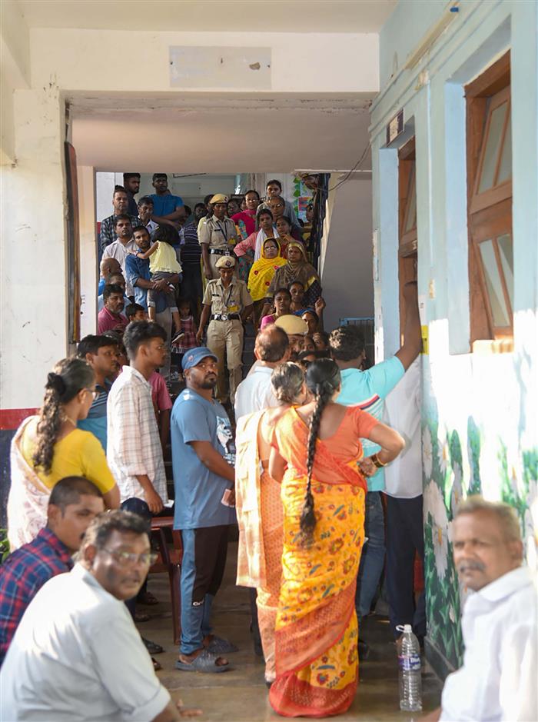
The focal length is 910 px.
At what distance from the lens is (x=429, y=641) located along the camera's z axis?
198 inches

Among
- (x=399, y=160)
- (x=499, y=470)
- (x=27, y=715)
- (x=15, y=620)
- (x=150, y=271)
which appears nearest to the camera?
(x=27, y=715)

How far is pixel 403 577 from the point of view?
5160 mm

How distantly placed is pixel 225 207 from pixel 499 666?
9226mm

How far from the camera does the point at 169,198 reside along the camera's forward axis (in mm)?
11203

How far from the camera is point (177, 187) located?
875 inches

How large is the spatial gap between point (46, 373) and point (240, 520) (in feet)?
6.59

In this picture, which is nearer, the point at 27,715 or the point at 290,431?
the point at 27,715

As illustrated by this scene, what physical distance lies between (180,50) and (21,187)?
1425 mm

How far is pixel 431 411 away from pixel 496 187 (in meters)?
1.33

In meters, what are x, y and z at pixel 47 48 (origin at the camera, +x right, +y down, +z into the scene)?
(-1.49, -2.09, 6.13)

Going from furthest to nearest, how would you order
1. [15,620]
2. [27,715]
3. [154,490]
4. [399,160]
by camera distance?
1. [399,160]
2. [154,490]
3. [15,620]
4. [27,715]

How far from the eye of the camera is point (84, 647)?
2486mm

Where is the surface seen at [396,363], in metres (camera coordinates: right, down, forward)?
(0.69, 0.01, 4.93)

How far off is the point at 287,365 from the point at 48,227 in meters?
2.51

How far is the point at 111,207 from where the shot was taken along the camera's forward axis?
47.6 ft

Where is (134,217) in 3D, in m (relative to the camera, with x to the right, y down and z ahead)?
(-1.56, -1.66, 10.61)

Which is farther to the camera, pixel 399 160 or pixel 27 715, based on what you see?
pixel 399 160

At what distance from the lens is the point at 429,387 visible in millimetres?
4961

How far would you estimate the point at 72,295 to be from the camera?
21.2ft

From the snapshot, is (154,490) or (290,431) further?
(154,490)

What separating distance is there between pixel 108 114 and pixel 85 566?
4.99 metres

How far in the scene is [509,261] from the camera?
4074 millimetres
